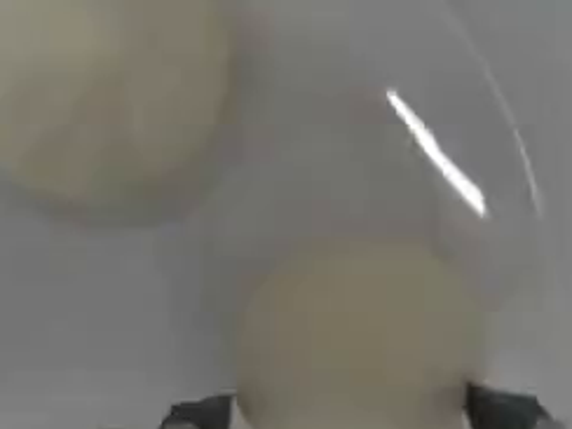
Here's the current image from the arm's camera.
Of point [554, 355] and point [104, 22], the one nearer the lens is point [104, 22].
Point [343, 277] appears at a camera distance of 20.7 centimetres.
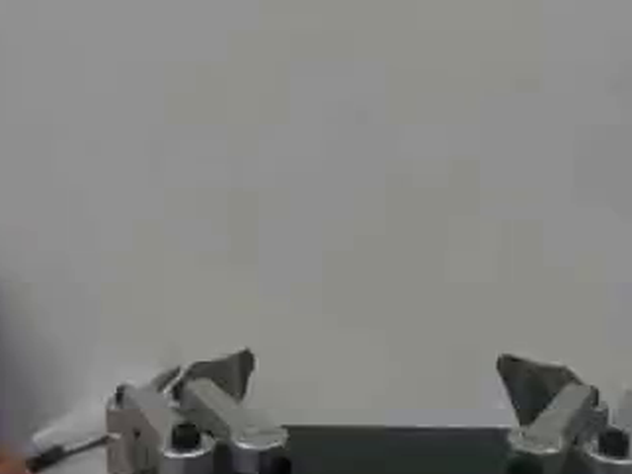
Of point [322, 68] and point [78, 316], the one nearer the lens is point [322, 68].
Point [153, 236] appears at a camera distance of 78.0 centimetres.
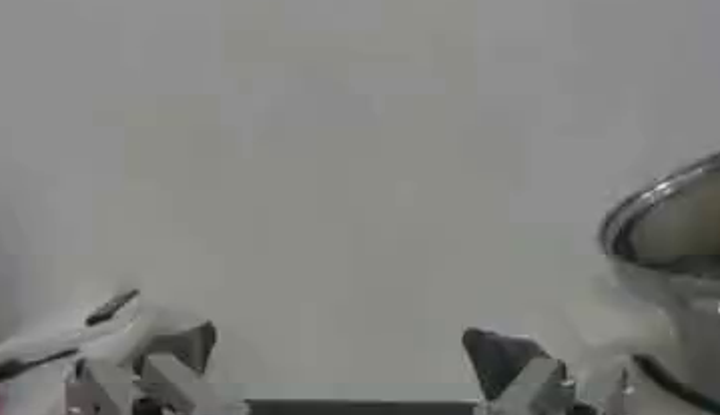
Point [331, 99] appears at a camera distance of 71.6 centimetres.
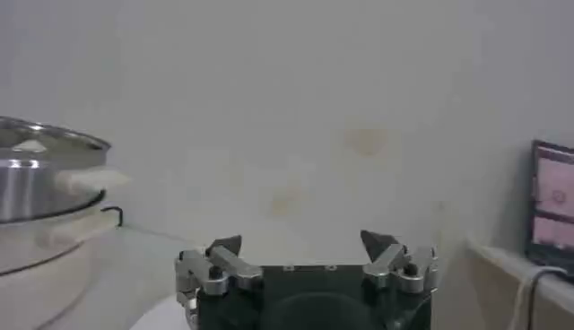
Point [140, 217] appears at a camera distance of 67.3 centimetres.
